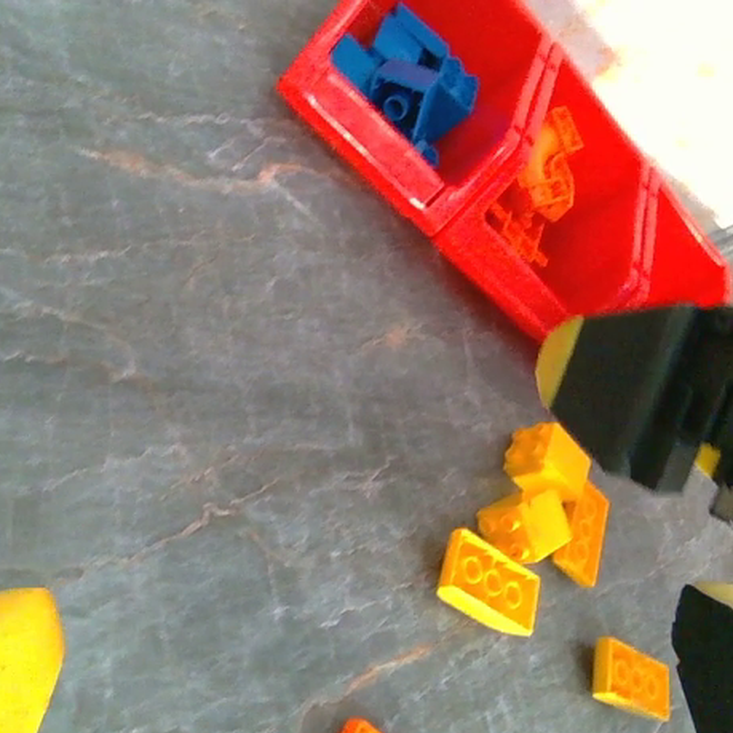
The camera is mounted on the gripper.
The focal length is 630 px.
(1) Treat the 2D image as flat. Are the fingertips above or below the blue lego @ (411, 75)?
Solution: Below.
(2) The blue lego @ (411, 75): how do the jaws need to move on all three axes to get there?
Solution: 2.6 cm right; 7.5 cm up; 32.8 cm forward.
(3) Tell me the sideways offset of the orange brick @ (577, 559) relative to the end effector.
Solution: 13.3 cm right.
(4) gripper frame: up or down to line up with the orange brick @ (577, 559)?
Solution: Down.
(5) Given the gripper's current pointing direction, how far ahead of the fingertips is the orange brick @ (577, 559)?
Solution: 23.4 cm.
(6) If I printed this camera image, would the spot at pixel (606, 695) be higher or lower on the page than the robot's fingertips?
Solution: Lower.
